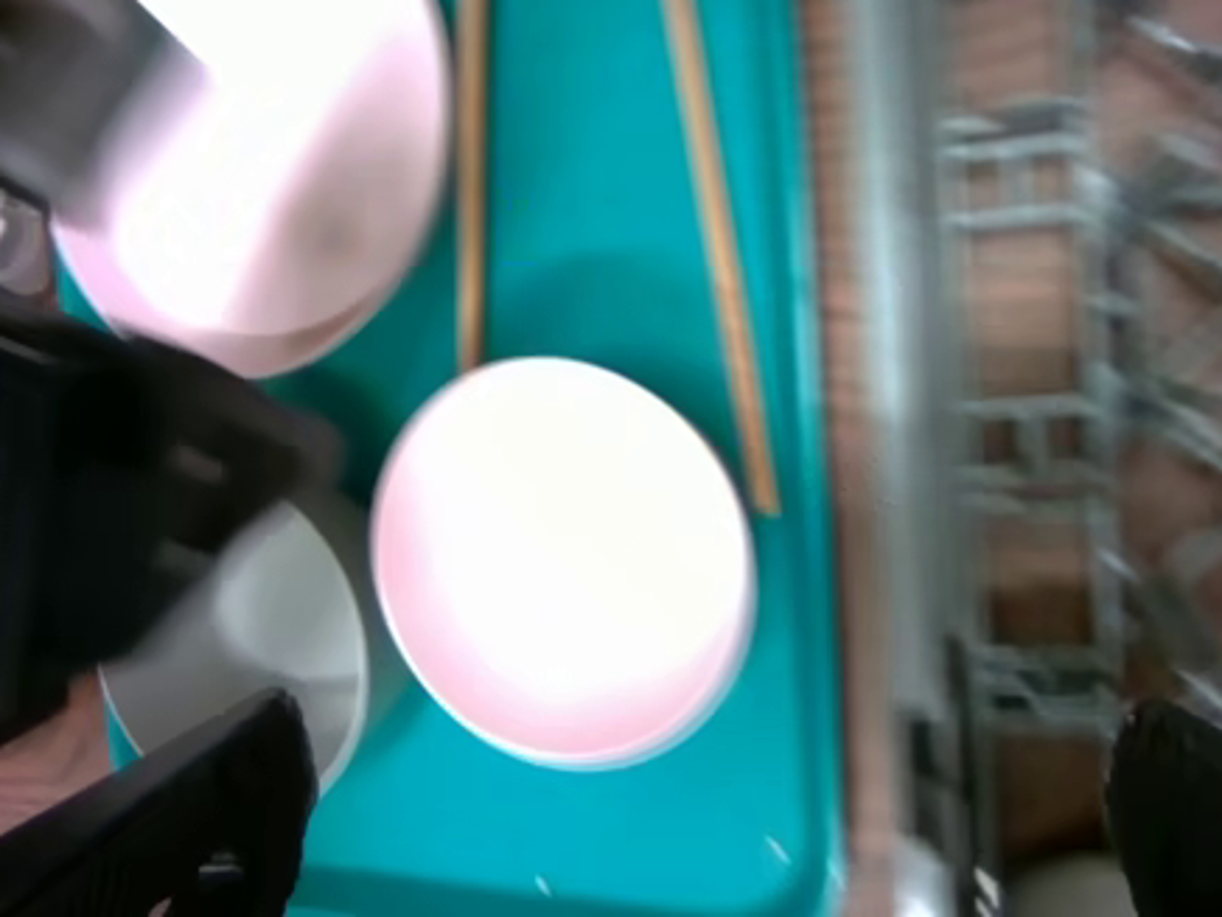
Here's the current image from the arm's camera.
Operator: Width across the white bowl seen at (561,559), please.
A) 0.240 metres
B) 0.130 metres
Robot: B
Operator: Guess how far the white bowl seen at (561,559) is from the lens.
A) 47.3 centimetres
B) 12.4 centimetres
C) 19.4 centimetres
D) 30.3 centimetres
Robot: D
